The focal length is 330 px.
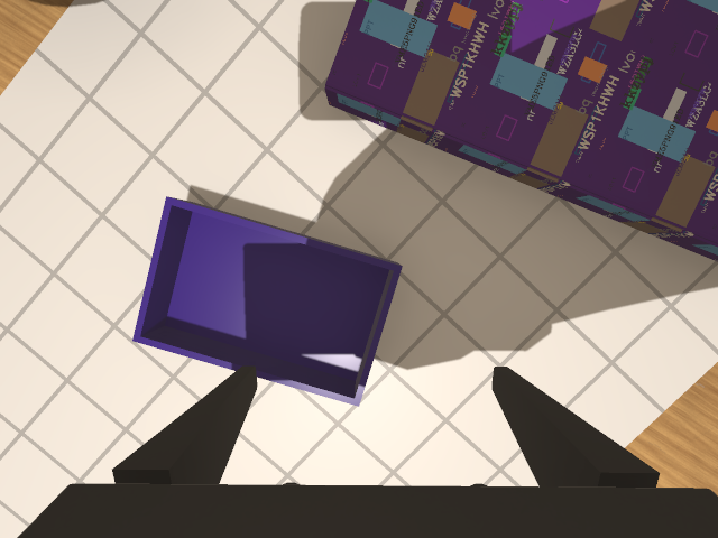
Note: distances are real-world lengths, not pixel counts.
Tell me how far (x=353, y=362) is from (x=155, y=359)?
91 millimetres

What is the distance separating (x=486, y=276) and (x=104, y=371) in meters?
0.178

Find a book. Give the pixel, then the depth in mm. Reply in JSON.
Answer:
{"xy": [553, 98], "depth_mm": 123}

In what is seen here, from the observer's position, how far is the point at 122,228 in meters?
0.147

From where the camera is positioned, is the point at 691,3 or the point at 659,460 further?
the point at 659,460

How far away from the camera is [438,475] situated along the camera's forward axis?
15.5 centimetres

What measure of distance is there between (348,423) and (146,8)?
19.8 cm

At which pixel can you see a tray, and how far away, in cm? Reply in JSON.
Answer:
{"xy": [265, 300], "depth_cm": 14.6}

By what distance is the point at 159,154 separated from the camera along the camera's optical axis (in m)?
0.143

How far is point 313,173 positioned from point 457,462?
14.6cm

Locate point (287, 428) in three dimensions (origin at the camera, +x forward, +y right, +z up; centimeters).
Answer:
(15.4, -3.3, -7.4)

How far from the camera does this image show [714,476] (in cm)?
15.5

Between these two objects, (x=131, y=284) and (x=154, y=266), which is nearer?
(x=154, y=266)

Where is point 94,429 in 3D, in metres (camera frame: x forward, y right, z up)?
(0.156, -0.123, -0.075)

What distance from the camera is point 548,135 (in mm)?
124

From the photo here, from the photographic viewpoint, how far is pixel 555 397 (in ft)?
0.495

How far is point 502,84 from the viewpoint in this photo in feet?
0.402

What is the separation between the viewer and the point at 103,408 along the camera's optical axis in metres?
0.155
